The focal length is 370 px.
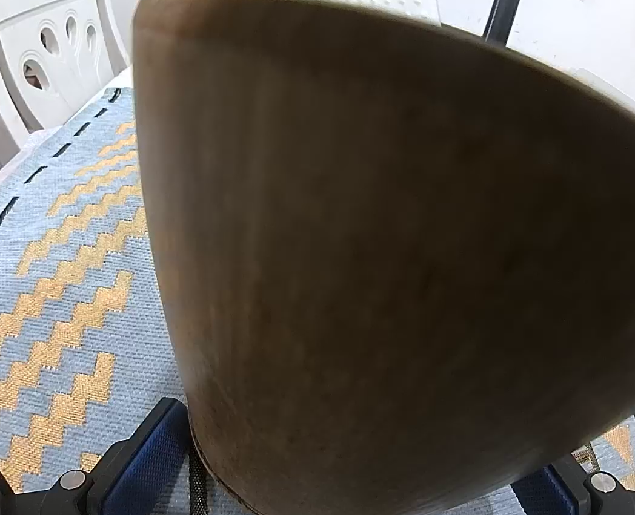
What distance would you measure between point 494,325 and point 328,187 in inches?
0.91

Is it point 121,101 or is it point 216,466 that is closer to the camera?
point 216,466

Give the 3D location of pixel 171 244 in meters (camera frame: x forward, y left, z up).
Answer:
(0.054, 0.022, 0.002)

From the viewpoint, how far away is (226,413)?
68mm

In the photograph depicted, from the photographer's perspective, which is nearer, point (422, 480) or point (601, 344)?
point (601, 344)

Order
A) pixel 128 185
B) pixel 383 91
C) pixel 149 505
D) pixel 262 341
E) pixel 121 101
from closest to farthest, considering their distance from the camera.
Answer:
pixel 383 91 < pixel 262 341 < pixel 149 505 < pixel 128 185 < pixel 121 101

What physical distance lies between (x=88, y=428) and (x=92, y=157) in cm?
18.7

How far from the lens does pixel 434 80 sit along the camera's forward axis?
0.029m

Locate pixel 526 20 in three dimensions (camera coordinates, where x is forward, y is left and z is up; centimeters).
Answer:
(75.9, -55.8, 68.0)

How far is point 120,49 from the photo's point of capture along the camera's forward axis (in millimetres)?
510

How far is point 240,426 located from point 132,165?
203 millimetres

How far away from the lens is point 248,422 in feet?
0.212

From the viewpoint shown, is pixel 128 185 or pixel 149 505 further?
pixel 128 185

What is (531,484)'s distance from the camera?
0.073 metres

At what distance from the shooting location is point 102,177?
19.7 cm

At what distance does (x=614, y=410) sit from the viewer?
41mm

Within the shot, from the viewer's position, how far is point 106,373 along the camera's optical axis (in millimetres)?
116

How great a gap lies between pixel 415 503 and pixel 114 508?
0.070m

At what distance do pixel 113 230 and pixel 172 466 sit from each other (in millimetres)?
119

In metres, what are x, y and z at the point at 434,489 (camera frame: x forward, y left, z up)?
(0.062, -0.023, -0.046)

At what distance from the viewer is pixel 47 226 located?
157mm

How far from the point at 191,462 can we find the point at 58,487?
1.93 inches

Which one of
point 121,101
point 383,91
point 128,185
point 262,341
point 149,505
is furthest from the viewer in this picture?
point 121,101
